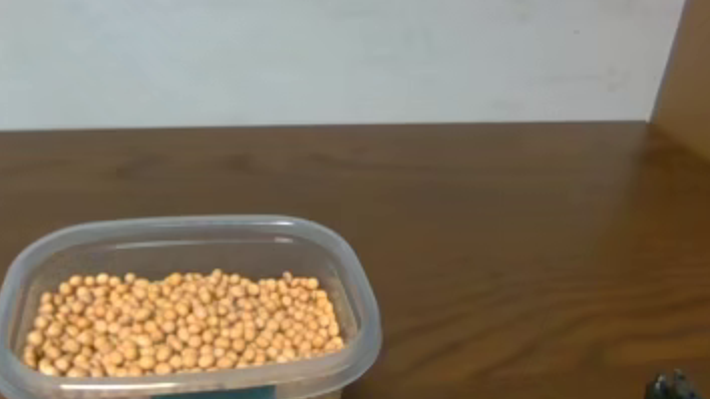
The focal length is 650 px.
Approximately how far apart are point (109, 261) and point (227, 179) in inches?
8.67

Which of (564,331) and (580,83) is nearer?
(564,331)

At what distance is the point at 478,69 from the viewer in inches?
25.52

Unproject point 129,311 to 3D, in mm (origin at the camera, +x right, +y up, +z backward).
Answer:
(-98, -49, -274)

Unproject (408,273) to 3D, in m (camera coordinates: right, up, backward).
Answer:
(0.034, -0.049, -0.427)

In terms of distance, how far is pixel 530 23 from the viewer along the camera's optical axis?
25.21 inches

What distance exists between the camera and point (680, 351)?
384mm

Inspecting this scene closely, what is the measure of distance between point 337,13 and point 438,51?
4.18 inches

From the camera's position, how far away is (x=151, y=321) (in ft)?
0.89

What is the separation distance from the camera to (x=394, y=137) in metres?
0.62

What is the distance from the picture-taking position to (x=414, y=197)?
0.52m

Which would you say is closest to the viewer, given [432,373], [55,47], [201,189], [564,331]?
[432,373]

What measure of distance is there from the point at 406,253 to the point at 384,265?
23mm

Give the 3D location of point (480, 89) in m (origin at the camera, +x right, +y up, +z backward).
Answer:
(0.122, 0.108, -0.660)

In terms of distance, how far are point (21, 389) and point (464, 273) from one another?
28.6 centimetres

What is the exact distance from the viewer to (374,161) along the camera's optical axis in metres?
0.57

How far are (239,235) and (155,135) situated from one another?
0.969ft

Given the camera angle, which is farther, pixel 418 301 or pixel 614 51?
pixel 614 51

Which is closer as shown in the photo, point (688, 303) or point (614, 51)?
point (688, 303)

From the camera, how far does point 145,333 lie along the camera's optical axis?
0.26m

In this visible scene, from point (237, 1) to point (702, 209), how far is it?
420 mm

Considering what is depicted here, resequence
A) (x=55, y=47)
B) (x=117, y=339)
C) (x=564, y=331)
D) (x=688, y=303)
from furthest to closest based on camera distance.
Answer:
(x=55, y=47)
(x=688, y=303)
(x=564, y=331)
(x=117, y=339)

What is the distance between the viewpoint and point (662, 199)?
1.826ft
